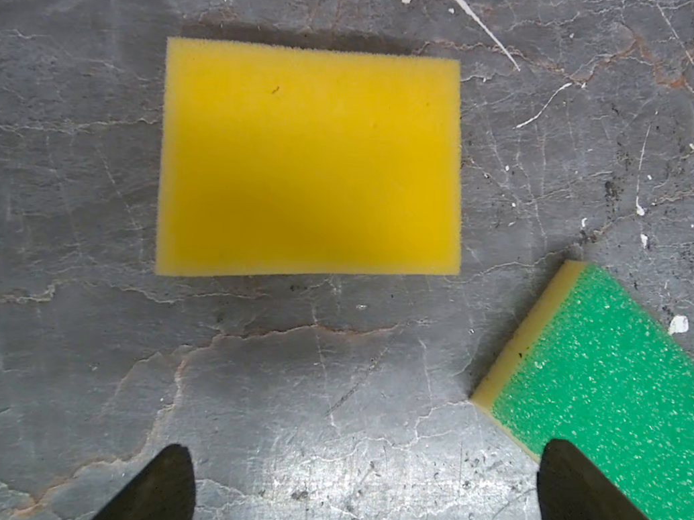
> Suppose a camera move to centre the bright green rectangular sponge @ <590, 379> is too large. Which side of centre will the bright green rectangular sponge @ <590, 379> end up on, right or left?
Left
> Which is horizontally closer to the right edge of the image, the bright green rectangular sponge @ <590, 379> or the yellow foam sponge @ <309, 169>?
The bright green rectangular sponge
